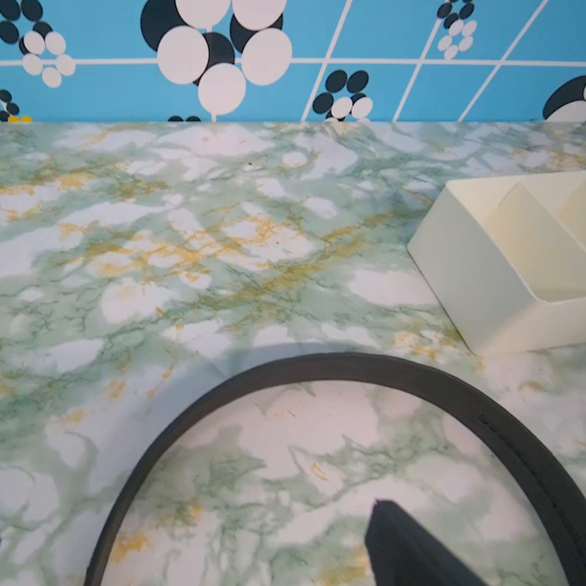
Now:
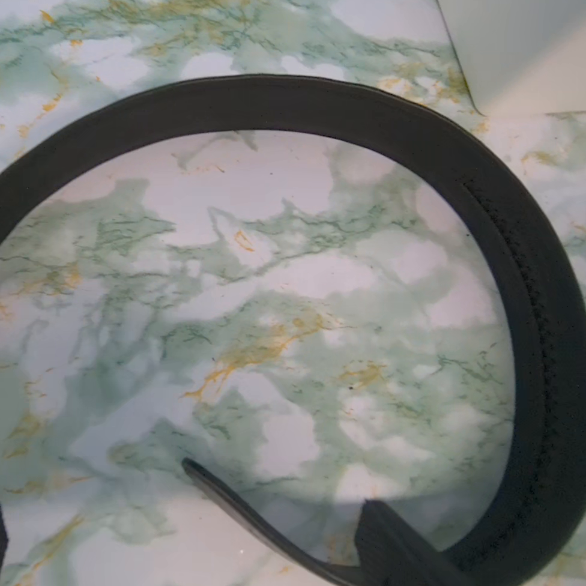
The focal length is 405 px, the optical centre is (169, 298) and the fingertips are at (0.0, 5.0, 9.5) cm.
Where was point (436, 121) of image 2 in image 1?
[443, 376]
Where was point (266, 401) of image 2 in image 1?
out of view
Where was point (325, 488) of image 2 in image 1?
out of view
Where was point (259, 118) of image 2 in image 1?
[314, 374]
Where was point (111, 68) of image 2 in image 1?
[205, 343]
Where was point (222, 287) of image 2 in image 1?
[309, 513]
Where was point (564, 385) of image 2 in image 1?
out of view
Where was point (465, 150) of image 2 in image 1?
[470, 394]
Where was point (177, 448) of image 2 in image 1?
out of view
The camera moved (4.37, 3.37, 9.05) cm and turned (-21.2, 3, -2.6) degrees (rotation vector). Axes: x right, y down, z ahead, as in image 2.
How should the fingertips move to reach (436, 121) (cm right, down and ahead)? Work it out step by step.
Same point in image 1: (443, 376)
Lens distortion: small, but non-square pixels can throw off triangulation
Estimated depth ≈ 20.1 cm
Right of the camera ≈ 13.2 cm
Down from the camera ≈ -8.2 cm
From the fingertips = (right, down, depth) − fingertips = (13.2, -8.2, 20.1) − (0.0, 5.0, 9.5) = (13.2, -13.2, 10.6) cm
If I closed now, would that point be between the fingertips? no
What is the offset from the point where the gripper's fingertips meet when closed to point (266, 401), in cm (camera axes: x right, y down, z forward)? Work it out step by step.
Same point in image 1: out of view, so can't triangulate
Estimated depth ≈ 18.2 cm
Right of the camera ≈ 4.3 cm
Down from the camera ≈ 4.4 cm
From the fingertips = (right, down, depth) − fingertips = (4.3, 4.4, 18.2) − (0.0, 5.0, 9.5) = (4.3, -0.6, 8.7) cm
If I closed now, would that point be between the fingertips? no
